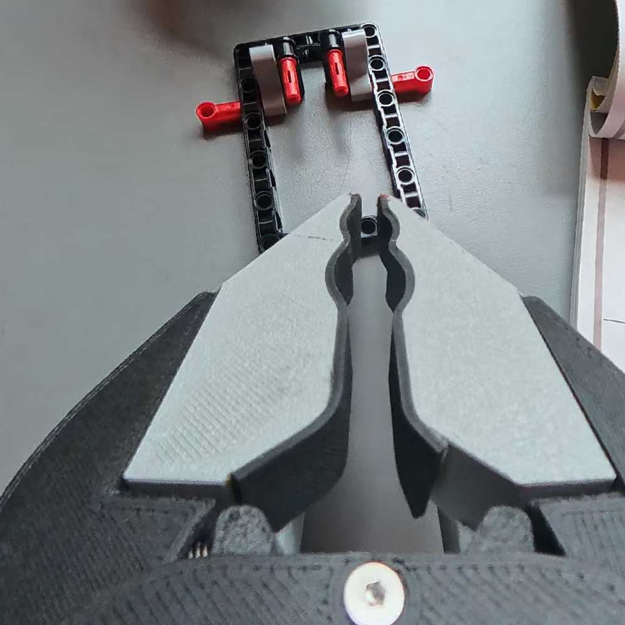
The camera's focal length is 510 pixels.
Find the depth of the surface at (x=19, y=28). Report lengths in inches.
I'd say 8.3 in.
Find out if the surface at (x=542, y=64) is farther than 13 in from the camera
no
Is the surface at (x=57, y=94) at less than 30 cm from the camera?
yes
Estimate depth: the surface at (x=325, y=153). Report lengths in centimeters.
17.8 cm or so.
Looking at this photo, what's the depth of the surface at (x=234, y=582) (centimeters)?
About 5.6 cm.
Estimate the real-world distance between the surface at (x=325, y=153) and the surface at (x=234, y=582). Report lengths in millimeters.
I get 149 mm.
